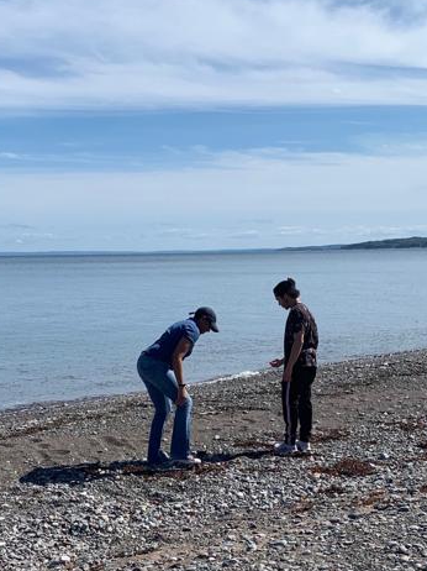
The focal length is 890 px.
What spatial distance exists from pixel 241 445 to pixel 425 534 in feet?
22.2

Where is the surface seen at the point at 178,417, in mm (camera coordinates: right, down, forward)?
(-601, 2261, 15101)

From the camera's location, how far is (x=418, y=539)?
1041cm

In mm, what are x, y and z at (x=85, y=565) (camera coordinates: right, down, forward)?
(-1508, 3316, 10267)

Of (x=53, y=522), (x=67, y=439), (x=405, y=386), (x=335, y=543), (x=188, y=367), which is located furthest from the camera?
(x=188, y=367)

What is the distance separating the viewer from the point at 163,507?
509 inches

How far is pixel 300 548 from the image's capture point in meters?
10.3

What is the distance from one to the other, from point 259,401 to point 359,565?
13.0 meters

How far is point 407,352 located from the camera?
117 feet

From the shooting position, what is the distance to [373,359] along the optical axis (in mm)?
33998

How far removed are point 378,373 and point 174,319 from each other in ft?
105

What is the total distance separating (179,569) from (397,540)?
2650 mm

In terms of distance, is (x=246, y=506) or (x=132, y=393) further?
(x=132, y=393)

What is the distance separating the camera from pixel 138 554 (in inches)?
416

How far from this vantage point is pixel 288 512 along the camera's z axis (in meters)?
12.2

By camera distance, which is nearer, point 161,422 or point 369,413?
point 161,422

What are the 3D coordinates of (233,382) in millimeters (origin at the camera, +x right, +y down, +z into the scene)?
(634, 3085, 27997)

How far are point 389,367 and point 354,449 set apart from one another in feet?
44.6

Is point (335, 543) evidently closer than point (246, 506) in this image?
Yes

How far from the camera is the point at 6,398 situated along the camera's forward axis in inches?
1147

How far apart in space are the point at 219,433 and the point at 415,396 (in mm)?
6849

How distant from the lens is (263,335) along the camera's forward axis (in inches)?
1856

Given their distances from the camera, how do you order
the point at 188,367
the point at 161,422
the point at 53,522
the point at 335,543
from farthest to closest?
1. the point at 188,367
2. the point at 161,422
3. the point at 53,522
4. the point at 335,543
